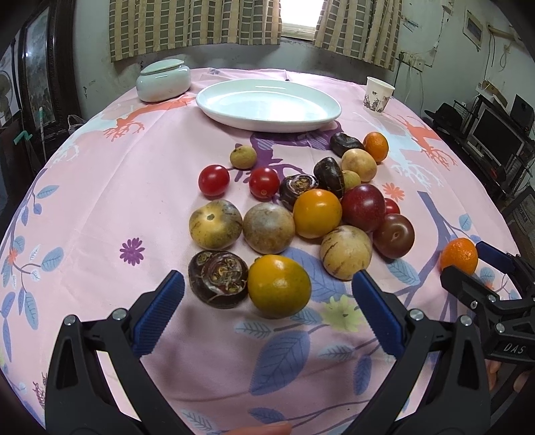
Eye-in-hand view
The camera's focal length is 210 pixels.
Is the paper cup at (380, 91)'s pixel x-coordinate less than half the image width?
[a] yes [b] no
Answer:
b
If you convert top-origin pixel y to y-up coordinates using y' = height - y, which has the larger y', the dark wrinkled fruit at (329, 175) or the paper cup at (380, 91)?
[a] the paper cup [b] the dark wrinkled fruit
Answer:
a
Which side edge, left or right, could the paper cup at (380, 91) reach with the shorter sideways trip?
[a] right [b] left
Answer:
a
